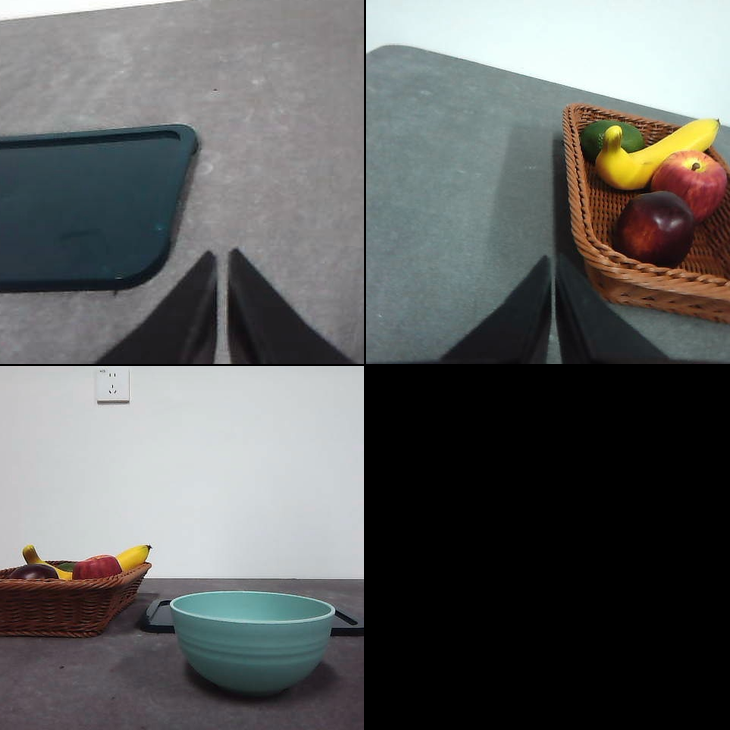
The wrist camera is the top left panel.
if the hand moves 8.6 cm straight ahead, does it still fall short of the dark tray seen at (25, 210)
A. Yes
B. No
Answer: A
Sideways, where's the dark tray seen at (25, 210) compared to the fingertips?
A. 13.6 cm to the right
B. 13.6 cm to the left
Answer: B
